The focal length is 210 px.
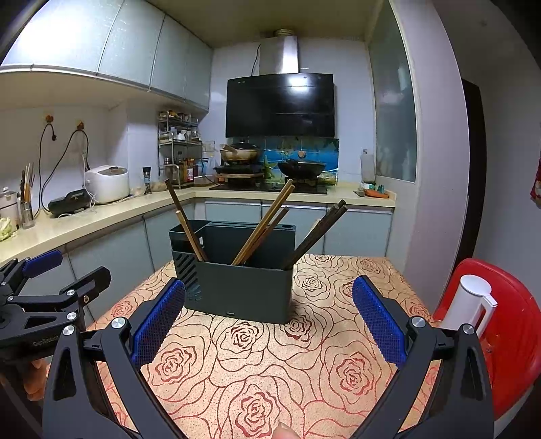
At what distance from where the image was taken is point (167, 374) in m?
0.209

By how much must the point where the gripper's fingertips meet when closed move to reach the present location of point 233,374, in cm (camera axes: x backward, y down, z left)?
(-10.0, 17.5, 4.9)

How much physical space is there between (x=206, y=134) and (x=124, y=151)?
80.5 cm

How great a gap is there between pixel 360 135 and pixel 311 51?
85.8cm

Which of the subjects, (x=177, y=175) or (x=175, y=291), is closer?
(x=175, y=291)

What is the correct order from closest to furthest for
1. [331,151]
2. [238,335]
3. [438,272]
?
[238,335]
[438,272]
[331,151]

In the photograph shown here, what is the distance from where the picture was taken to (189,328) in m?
0.312

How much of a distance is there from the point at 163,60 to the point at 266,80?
31.30 inches

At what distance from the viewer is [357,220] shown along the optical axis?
3.488ft

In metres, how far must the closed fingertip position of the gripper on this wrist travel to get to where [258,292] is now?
0.209

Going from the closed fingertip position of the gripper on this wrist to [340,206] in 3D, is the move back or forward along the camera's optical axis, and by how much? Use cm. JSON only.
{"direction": "forward", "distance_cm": 11.8}

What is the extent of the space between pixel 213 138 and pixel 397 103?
1467 mm

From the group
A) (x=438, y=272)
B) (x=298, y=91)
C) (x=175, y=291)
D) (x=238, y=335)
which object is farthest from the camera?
(x=298, y=91)

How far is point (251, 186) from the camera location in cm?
135.0

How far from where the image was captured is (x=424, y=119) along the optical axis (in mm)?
614

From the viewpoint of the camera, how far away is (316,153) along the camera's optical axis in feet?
5.056

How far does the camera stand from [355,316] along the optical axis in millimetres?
343

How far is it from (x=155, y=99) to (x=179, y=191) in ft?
2.242

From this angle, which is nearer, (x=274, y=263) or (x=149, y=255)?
(x=274, y=263)

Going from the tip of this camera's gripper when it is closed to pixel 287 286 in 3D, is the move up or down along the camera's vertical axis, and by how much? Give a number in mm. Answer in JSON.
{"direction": "down", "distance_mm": 64}

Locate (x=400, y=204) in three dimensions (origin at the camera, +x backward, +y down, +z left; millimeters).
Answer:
(-914, -90, -674)

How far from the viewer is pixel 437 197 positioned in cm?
68.2

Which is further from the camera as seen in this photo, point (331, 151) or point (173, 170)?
point (331, 151)

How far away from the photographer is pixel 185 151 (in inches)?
58.41

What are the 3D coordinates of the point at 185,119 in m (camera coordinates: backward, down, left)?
(-1.440, -0.828, 0.668)

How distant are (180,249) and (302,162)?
1.000m

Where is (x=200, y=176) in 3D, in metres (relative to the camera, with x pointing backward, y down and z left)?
(-1.486, -0.338, 0.514)
